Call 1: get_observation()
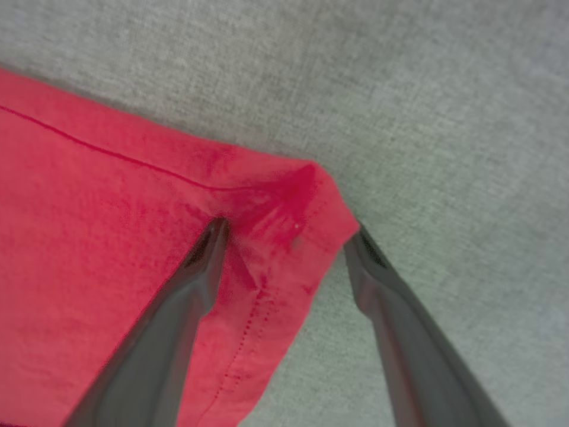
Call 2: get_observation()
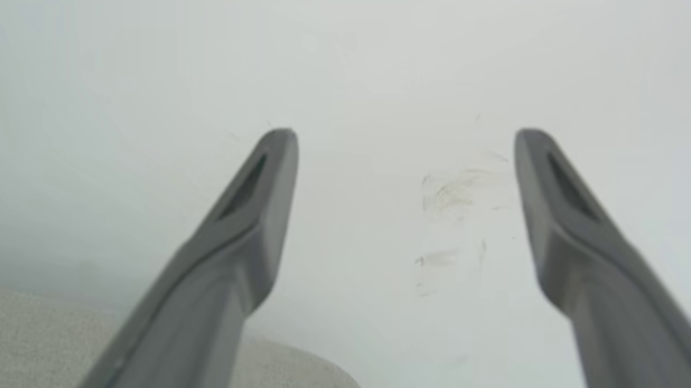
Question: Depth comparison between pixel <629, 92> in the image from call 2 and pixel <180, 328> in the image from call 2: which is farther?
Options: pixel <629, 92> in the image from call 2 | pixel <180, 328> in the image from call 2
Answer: pixel <629, 92> in the image from call 2

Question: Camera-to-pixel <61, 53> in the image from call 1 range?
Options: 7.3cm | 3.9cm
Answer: 7.3cm

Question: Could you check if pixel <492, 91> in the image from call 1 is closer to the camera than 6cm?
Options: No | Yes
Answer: No

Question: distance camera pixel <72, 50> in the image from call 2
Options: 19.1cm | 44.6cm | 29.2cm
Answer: 44.6cm

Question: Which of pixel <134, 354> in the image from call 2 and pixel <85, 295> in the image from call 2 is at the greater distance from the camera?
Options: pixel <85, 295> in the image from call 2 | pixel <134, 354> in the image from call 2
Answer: pixel <85, 295> in the image from call 2

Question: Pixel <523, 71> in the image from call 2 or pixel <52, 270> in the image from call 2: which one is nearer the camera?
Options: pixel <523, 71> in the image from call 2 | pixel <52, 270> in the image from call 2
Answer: pixel <523, 71> in the image from call 2

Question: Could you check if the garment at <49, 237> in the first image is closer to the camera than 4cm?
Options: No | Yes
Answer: No

